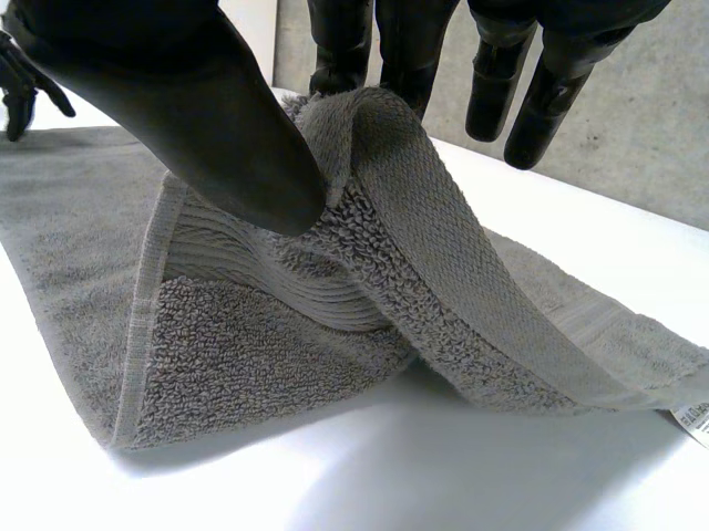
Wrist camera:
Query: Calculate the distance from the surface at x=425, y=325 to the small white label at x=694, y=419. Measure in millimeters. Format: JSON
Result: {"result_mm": 195}
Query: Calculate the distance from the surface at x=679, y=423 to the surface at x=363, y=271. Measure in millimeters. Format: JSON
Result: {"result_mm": 221}
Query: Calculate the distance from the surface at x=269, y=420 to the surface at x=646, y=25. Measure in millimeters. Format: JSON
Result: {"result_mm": 705}
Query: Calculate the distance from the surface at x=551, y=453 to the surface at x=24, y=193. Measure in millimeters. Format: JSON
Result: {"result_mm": 433}
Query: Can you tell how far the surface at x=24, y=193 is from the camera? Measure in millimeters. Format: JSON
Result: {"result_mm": 368}
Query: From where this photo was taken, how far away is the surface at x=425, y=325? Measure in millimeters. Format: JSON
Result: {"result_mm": 154}
